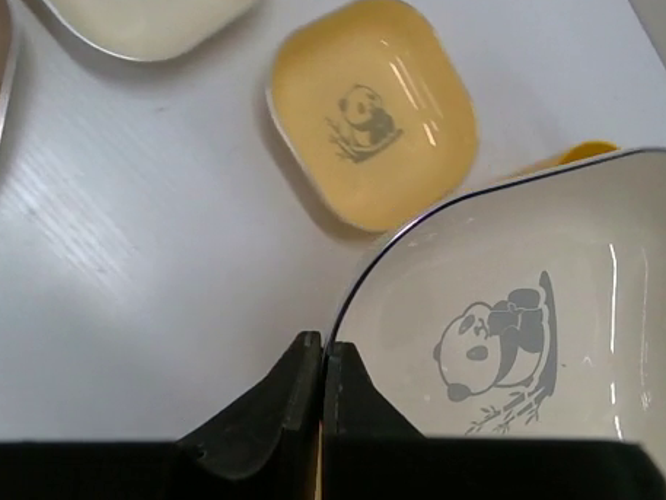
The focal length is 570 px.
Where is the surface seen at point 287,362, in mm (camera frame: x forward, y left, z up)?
(122, 10, -24)

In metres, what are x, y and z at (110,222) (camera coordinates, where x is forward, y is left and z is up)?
(0.345, 0.132, 0.016)

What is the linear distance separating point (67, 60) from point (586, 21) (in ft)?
1.43

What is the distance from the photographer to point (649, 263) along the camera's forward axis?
181mm

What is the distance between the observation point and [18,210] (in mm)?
326

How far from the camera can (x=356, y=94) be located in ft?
1.37

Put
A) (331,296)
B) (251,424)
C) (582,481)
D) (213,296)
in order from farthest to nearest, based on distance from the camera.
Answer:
(331,296)
(213,296)
(251,424)
(582,481)

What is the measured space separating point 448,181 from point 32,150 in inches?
10.85

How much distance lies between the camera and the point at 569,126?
1.659 ft

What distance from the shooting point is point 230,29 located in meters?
0.39

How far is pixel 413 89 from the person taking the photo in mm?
433

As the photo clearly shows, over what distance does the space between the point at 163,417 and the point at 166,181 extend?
0.15 metres

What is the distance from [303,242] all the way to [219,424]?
1.013ft

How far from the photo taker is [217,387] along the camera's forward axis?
36.3 cm

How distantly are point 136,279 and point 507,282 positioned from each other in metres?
0.24

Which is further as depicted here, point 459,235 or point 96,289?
point 96,289

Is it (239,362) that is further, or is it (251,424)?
(239,362)

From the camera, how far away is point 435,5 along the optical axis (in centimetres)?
45.4

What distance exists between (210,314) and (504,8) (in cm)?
34.9

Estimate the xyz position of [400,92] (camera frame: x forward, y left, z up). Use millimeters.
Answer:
(432, -50, 116)

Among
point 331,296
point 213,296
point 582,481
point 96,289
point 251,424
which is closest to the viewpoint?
point 582,481

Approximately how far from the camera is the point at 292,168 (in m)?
0.40

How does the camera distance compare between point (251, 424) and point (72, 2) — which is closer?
point (251, 424)
